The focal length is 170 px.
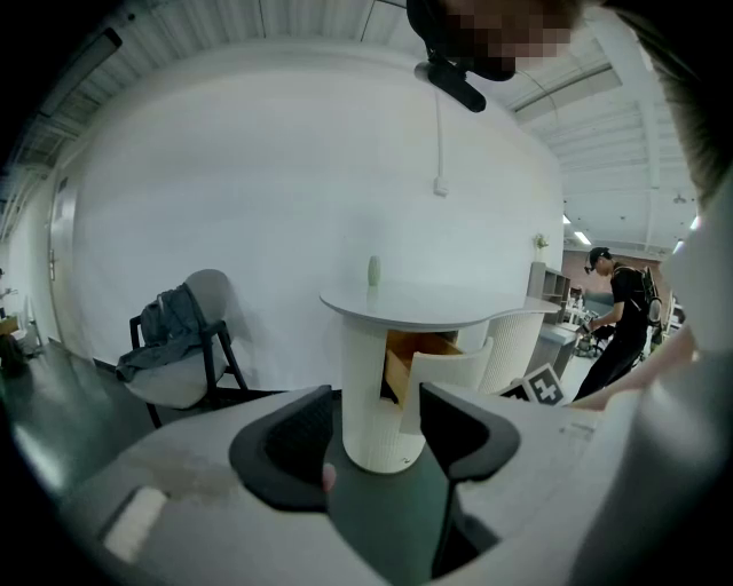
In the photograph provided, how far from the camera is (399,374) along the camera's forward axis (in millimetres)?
374

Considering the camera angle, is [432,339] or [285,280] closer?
[432,339]

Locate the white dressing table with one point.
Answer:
[441, 306]

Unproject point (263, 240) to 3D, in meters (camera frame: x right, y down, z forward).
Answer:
(-0.507, -0.254, 0.717)

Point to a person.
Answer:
[619,316]

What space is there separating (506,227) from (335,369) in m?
1.571

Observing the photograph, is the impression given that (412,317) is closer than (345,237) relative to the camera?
Yes

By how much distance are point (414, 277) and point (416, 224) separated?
0.293 m

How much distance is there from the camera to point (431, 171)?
2.771 feet

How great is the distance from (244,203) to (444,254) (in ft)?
3.627

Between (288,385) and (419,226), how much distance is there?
1.187 metres

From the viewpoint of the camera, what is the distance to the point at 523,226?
113.1 cm

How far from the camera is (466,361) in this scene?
0.968ft

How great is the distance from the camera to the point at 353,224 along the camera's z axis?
809 millimetres

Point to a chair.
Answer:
(181, 386)

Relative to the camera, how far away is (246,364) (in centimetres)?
80.4

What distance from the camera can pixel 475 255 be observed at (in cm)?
103.9

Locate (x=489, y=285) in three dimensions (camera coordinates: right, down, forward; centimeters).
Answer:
(86.5, -6.7, 112.7)

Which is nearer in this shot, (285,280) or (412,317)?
(412,317)

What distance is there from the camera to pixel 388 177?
799 mm
